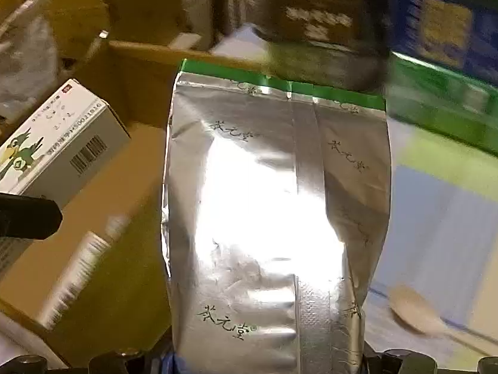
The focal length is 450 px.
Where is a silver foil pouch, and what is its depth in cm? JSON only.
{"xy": [277, 177], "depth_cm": 12.3}
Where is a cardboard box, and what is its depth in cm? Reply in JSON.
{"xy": [61, 145], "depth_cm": 17.5}
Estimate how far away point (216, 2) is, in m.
1.63
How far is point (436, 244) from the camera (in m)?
0.44
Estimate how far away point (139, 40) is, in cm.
125.1
